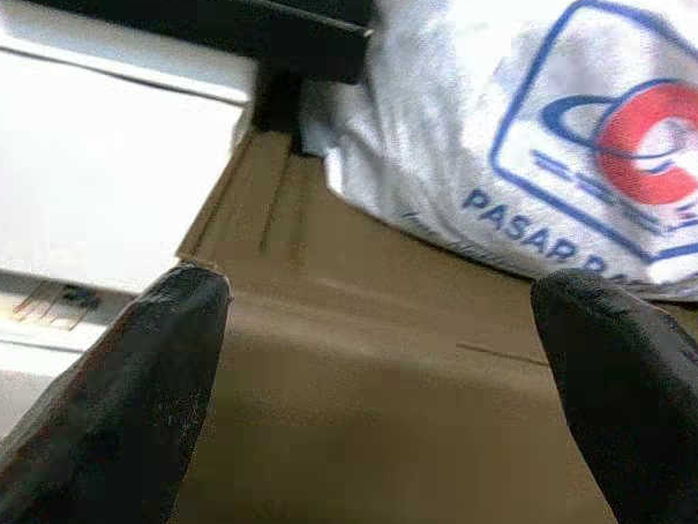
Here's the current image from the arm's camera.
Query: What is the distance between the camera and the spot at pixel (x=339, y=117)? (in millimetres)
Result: Roughly 300 mm.
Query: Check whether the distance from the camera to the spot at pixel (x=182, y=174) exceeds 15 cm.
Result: Yes.
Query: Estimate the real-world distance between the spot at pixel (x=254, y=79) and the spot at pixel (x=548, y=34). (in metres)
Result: Best guess: 0.158 m.
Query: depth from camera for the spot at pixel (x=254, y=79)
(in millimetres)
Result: About 268 mm from the camera.
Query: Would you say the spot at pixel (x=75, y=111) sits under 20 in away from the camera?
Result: Yes.
